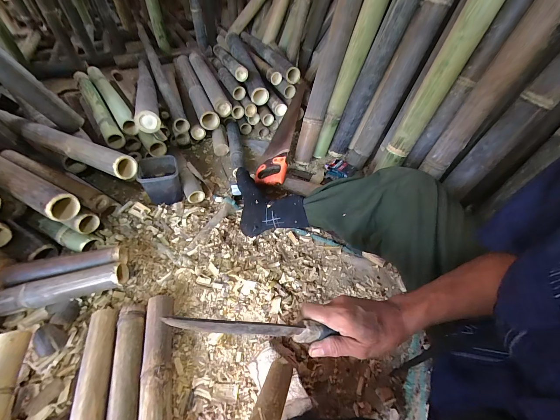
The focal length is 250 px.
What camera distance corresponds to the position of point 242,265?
2.156 feet

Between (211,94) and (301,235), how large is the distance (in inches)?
26.58

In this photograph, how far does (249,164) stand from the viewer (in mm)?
924

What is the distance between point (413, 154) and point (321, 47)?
98.4cm

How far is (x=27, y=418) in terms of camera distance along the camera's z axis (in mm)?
433

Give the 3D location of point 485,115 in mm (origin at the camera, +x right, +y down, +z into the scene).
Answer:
(492, -226, 590)

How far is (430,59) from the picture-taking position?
0.647 m

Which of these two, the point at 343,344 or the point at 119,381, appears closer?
the point at 343,344

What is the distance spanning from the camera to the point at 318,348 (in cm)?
31.7

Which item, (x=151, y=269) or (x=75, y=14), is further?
(x=75, y=14)

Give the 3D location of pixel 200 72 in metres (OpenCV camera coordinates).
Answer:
(-0.366, -0.629, 1.131)

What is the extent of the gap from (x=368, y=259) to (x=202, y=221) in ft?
1.628

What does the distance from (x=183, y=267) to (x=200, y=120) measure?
1.772ft

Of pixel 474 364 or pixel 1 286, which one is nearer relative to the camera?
pixel 474 364

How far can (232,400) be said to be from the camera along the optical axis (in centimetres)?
47.3

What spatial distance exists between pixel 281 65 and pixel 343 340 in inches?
37.80

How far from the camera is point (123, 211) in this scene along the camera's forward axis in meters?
0.730

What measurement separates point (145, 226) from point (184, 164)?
0.254 m

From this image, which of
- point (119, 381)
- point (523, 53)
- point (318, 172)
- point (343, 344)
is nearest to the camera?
point (343, 344)

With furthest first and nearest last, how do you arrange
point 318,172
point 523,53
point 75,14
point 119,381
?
point 75,14
point 318,172
point 523,53
point 119,381

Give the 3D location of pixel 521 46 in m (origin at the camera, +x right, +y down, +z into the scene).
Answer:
(0.503, -0.339, 0.512)

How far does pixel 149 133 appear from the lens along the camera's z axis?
81.7 centimetres

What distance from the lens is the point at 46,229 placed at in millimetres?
647
